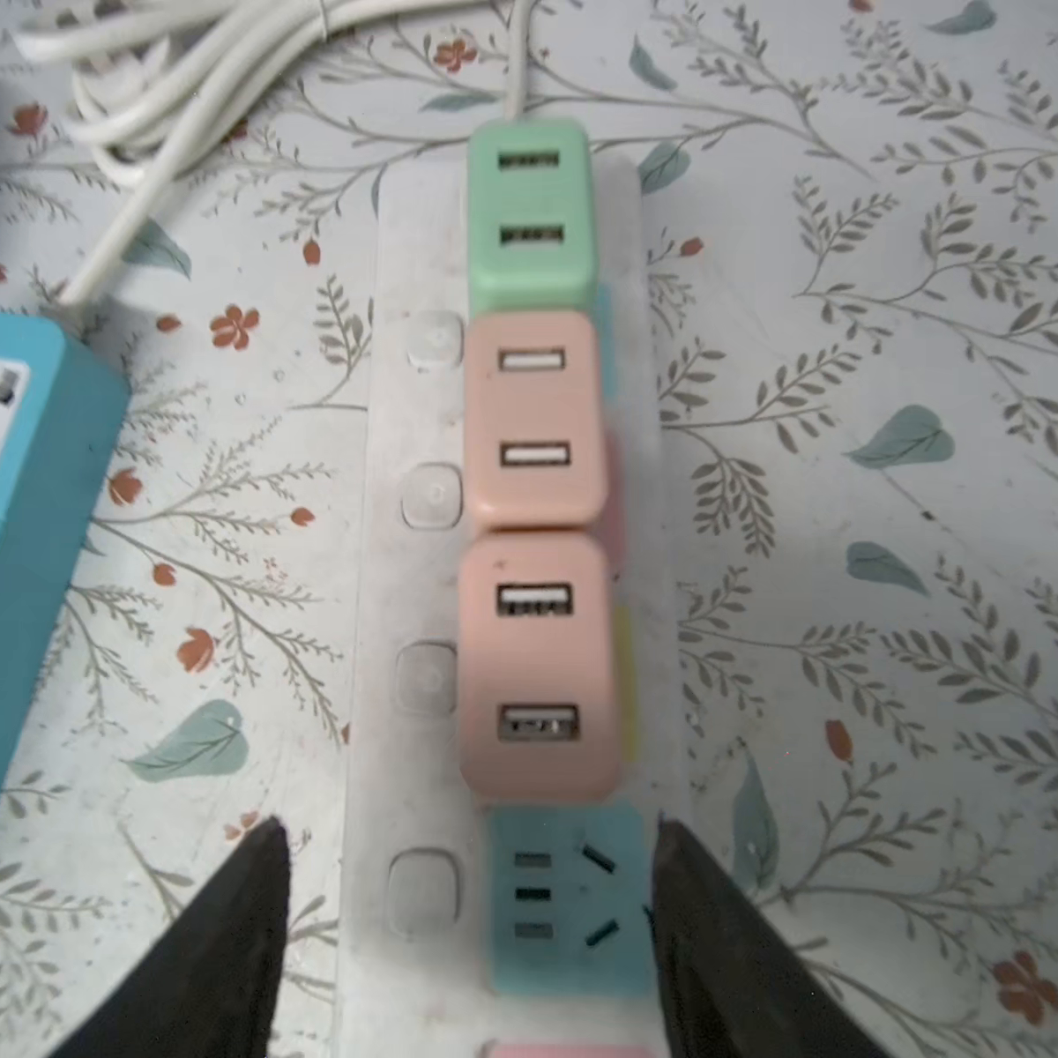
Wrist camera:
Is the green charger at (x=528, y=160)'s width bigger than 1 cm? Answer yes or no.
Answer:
yes
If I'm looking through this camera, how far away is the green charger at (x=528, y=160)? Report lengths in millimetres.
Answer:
approximately 123 mm
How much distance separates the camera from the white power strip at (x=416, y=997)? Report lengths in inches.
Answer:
approximately 4.9 in
